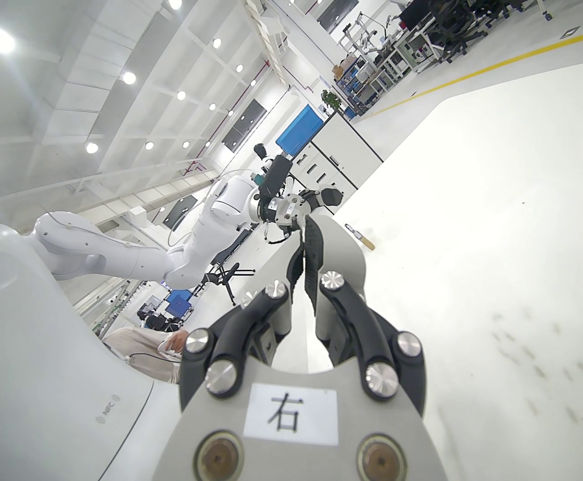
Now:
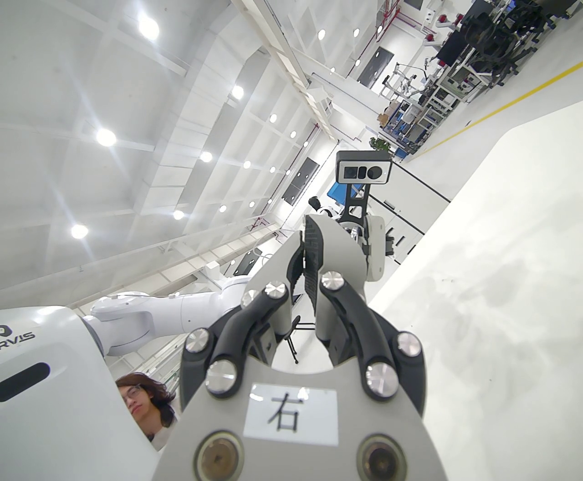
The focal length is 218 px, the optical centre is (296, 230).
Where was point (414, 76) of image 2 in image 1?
[375, 32]
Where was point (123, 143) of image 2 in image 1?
[22, 49]
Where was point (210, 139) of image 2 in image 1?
[135, 55]
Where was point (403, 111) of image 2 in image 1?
[358, 68]
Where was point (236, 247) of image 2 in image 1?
[166, 192]
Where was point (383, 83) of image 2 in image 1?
[344, 31]
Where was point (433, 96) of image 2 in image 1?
[389, 59]
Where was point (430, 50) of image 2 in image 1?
[394, 8]
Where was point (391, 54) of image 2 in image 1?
[356, 1]
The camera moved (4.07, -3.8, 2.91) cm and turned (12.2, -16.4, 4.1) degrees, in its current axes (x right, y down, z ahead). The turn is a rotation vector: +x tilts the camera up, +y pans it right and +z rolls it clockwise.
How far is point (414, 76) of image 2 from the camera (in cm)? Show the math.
In image 1: (375, 32)
Lens distortion: too large to triangulate
Depth ≈ 506.3 cm
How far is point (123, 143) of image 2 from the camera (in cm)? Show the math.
In image 1: (22, 49)
Lens distortion: too large to triangulate
Depth ≈ 255.6 cm
